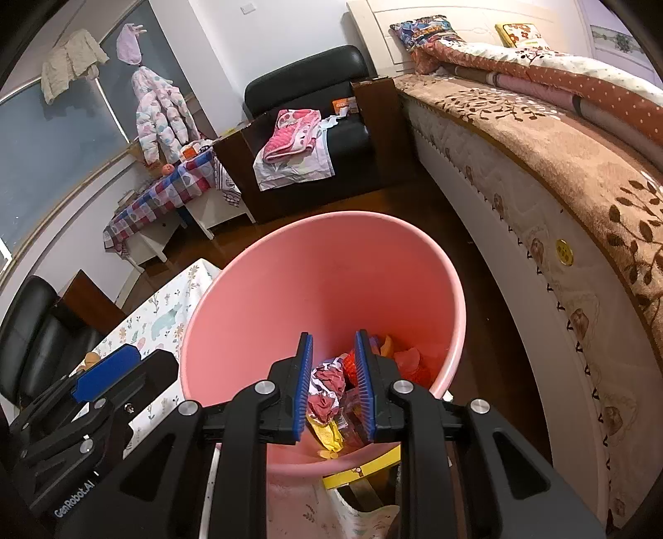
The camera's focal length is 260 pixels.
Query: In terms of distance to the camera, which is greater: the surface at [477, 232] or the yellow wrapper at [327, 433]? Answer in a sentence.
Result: Seen from the camera, of the surface at [477, 232] and the yellow wrapper at [327, 433] the further one is the surface at [477, 232].
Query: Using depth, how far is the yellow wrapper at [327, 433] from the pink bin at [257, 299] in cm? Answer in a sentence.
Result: The distance from the yellow wrapper at [327, 433] to the pink bin at [257, 299] is 17.5 cm.
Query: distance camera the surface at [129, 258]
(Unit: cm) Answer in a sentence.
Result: From the lens, the surface at [129, 258] is about 163.4 cm away.
